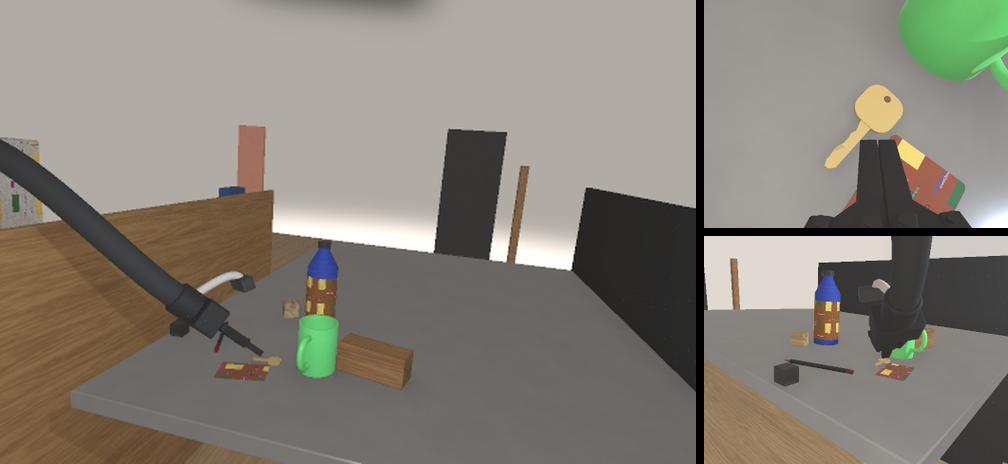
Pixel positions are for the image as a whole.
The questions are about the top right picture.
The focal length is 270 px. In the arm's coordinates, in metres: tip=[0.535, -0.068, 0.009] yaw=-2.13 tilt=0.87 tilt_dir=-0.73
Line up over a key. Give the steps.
Key: at (869, 119)
Where the gripper would land if lowered vertically: (866, 156)
Error right in the image ≈ 0.001 m
Error up in the image ≈ 0.018 m
Image right, in the arm's axes = (cos(yaw), sin(yaw)) = (cos(-2.13), sin(-2.13)) = (-0.531, -0.848)
Image up, in the arm's axes = (-sin(yaw), cos(yaw)) = (0.848, -0.531)
Move = error right × image right + error up × image up = 0.001 × (-0.531, -0.848) + 0.018 × (0.848, -0.531) = (0.015, -0.010) m
Target = tip + move = (0.535, -0.068) + (0.015, -0.010) = (0.550, -0.078) m
Distance to move = √(0.015² + (-0.010)²) = 0.018 m
Lined up to begin with (within 0.02 m)? 0.018 < 0.02, so yes
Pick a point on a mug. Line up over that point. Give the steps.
Mug: at (989, 8)
Where the gripper would land if lowered vertically: (866, 156)
Error right in the image ≈ 0.040 m
Error up in the image ≈ 0.052 m
Image right, in the arm's axes = (cos(yaw), sin(yaw)) = (cos(-2.13), sin(-2.13)) = (-0.531, -0.848)
Image up, in the arm's axes = (-sin(yaw), cos(yaw)) = (0.848, -0.531)
Move = error right × image right + error up × image up = 0.040 × (-0.531, -0.848) + 0.052 × (0.848, -0.531) = (0.023, -0.062) m
Target = tip + move = (0.535, -0.068) + (0.023, -0.062) = (0.558, -0.130) m
Distance to move = √(0.023² + (-0.062)²) = 0.066 m
Lined up to begin with (within 0.02 m)? 0.066 ≥ 0.02, so no
